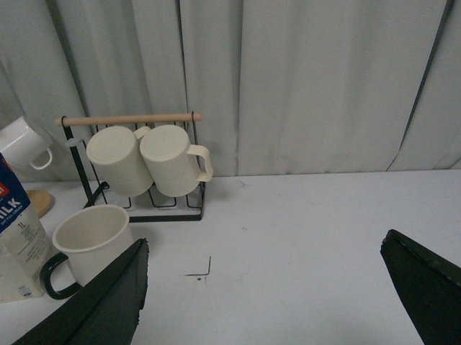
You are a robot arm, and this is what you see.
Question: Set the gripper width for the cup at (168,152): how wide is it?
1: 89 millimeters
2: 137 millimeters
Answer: 1

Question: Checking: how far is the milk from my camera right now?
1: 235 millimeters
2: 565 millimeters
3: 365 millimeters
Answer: 3

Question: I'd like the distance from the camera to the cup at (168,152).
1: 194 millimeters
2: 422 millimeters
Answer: 2

